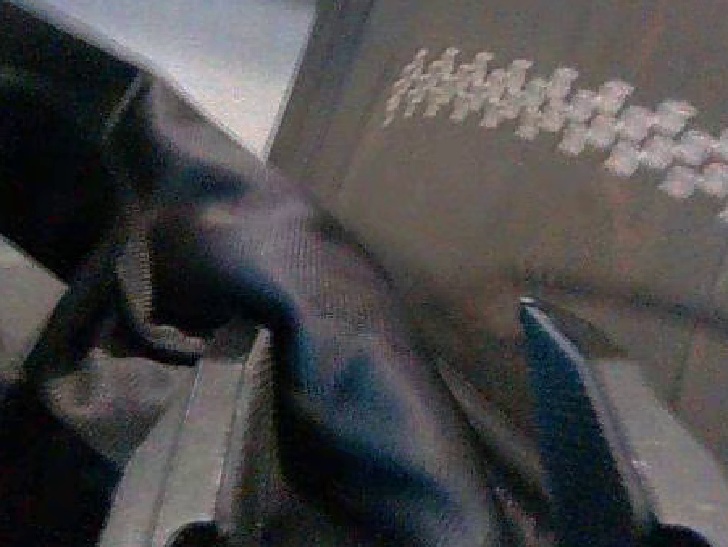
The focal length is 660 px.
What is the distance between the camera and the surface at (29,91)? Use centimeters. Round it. 12
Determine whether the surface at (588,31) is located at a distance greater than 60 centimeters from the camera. No
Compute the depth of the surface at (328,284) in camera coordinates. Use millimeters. 108
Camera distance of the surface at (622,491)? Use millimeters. 73
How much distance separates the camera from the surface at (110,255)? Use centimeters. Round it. 12
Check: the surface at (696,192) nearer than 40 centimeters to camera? Yes
